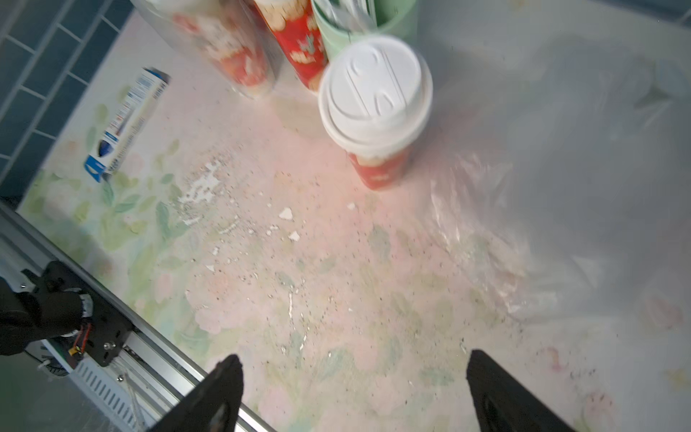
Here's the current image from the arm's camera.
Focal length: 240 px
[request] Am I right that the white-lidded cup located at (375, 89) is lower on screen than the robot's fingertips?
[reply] No.
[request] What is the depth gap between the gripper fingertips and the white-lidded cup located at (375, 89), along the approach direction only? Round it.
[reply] About 15 cm.
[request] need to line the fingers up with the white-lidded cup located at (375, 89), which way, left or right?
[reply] Right.
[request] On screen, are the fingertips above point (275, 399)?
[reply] Yes.
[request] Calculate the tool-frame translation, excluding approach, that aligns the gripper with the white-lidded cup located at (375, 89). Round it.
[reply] 2 cm to the right, 9 cm up.
